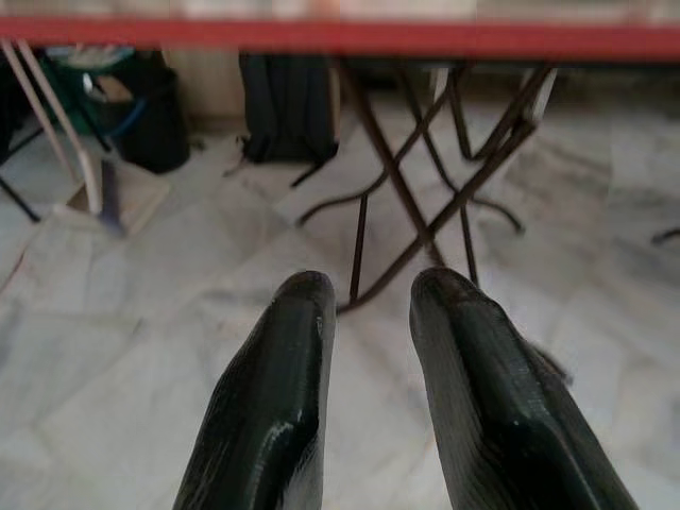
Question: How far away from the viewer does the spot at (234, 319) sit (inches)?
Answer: The spot at (234, 319) sits about 41 inches away.

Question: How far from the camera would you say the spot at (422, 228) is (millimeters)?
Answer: Its depth is about 736 millimeters.

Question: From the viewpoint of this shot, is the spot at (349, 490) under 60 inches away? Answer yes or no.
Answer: yes

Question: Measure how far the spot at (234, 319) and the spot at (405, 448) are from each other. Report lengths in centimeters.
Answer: Roughly 50 centimeters.

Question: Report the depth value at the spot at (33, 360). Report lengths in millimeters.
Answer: It's roughly 970 millimeters from the lens.

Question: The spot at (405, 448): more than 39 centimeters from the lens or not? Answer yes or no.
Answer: yes

